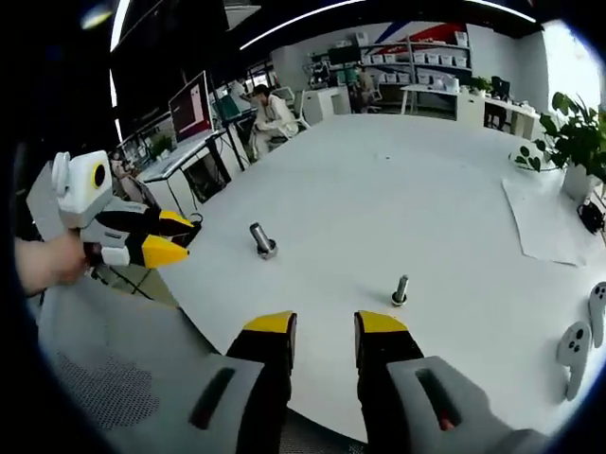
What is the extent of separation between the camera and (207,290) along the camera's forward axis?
31.5cm

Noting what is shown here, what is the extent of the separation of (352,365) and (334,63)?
4.710 metres

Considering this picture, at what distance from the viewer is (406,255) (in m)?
0.283

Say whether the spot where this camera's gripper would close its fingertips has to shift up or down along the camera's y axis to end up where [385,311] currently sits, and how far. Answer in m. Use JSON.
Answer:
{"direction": "down", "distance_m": 0.056}

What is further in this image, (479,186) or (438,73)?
(438,73)

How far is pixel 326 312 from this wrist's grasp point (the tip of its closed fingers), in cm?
13.5

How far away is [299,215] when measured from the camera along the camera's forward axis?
418 millimetres

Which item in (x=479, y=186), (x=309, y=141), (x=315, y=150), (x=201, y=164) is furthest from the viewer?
(x=201, y=164)

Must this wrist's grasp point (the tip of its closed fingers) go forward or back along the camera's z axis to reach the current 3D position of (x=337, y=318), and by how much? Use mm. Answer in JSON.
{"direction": "forward", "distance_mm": 111}

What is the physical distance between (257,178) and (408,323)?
1.908 ft

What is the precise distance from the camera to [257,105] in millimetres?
2089

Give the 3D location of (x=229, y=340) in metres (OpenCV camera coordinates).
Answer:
(-0.129, 0.168, 0.237)

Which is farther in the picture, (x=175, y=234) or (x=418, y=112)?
(x=418, y=112)

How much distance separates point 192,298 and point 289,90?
3.979m

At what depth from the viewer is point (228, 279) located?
327 mm

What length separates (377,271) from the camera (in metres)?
0.277

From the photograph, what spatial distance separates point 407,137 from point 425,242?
0.510 meters

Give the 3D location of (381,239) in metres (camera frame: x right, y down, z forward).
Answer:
(0.105, 0.024, 0.320)

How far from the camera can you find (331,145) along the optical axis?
2.275 feet

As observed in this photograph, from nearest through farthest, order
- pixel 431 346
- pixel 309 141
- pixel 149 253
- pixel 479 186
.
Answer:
pixel 149 253, pixel 431 346, pixel 479 186, pixel 309 141

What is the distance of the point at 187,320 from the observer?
27.7 cm

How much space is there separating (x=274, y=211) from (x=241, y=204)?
0.410 ft

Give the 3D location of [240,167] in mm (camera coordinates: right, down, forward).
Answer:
(-949, -708, 2276)

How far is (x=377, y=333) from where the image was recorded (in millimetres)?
78

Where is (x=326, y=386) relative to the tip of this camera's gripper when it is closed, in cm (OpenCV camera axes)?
(-0.2, 12.9, 4.6)

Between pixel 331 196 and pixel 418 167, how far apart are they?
0.249 m

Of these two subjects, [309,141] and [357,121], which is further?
[357,121]
